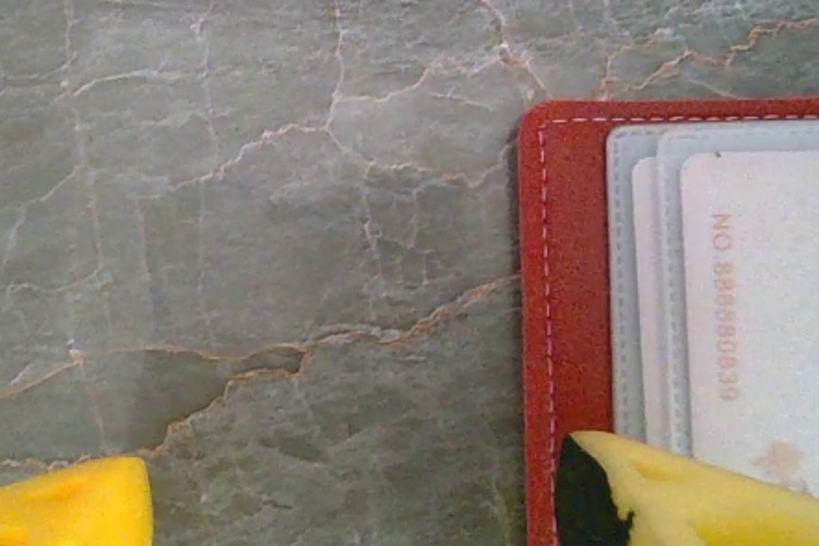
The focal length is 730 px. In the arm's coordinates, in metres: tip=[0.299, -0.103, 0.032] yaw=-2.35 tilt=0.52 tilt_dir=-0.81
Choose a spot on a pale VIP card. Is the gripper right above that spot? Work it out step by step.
Pale VIP card: pixel (814, 248)
Going straight down, the gripper lands at: (351, 429)
Error right in the image: about 0.072 m
Error up in the image: about 0.027 m
Image right, in the arm's axes = (cos(yaw), sin(yaw)) = (cos(-2.35), sin(-2.35)) = (-0.703, -0.711)
Image up, in the arm's axes = (-sin(yaw), cos(yaw)) = (0.711, -0.703)
Move = error right * image right + error up * image up = 0.072 * (-0.703, -0.711) + 0.027 * (0.711, -0.703) = (-0.031, -0.070) m
Target = tip + move = (0.299, -0.103) + (-0.031, -0.070) = (0.268, -0.173) m
Length of the move = sqrt((-0.031)^2 + (-0.070)^2) = 0.077 m
Lined up (within 0.02 m)? 0.077 >= 0.02, so no
